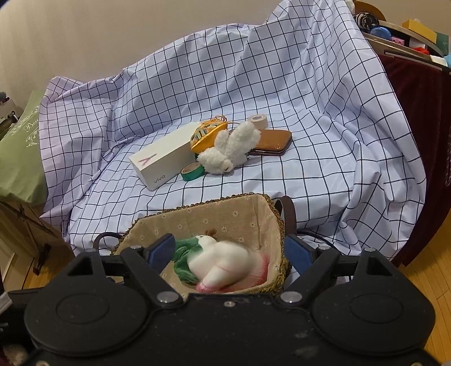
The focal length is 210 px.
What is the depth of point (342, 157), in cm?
33.5
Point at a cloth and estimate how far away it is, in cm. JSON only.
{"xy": [306, 69], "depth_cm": 48.2}
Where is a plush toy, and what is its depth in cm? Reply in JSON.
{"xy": [227, 154], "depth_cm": 34.8}
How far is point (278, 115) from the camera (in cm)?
52.5
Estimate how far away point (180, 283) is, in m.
0.30
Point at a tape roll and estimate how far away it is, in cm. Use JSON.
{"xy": [193, 171], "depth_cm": 37.4}
